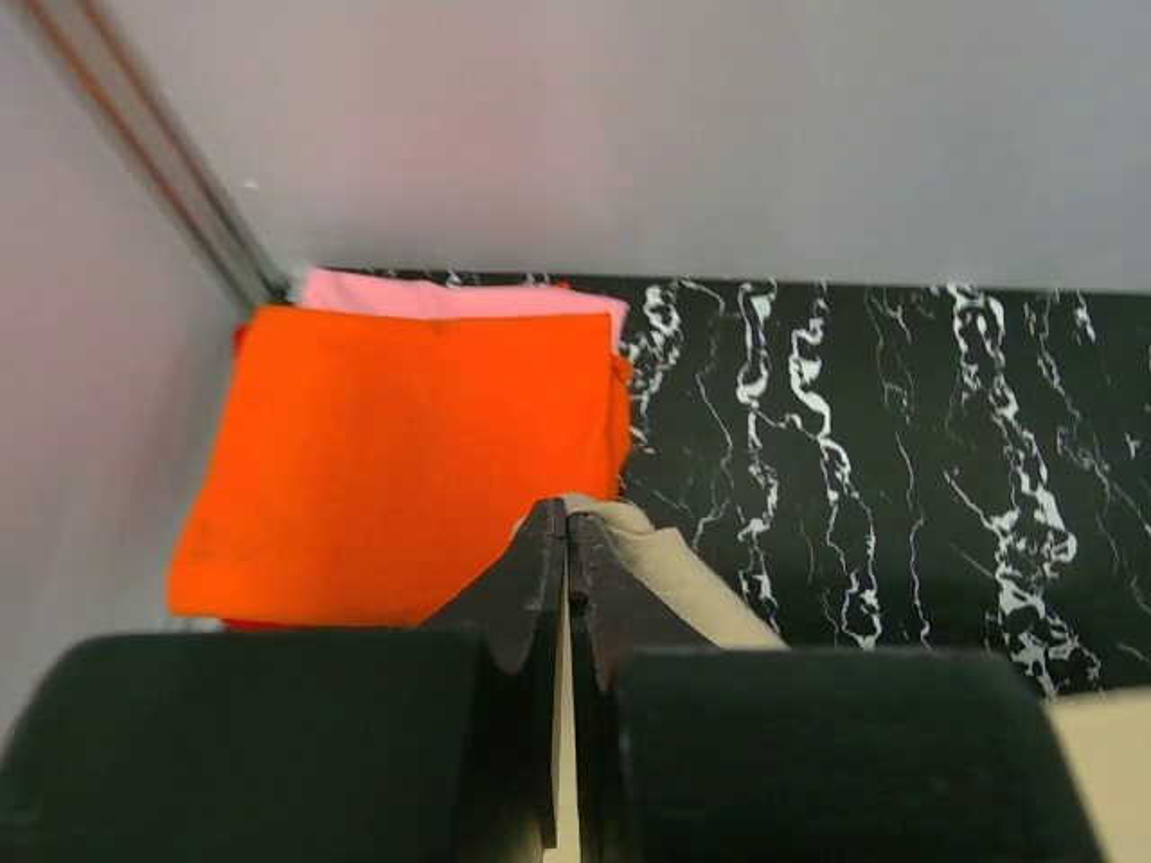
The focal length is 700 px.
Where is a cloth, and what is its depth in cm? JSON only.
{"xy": [385, 444], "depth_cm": 38.4}
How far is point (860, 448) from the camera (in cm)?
47.7
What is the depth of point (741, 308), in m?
0.53
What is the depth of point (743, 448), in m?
0.48
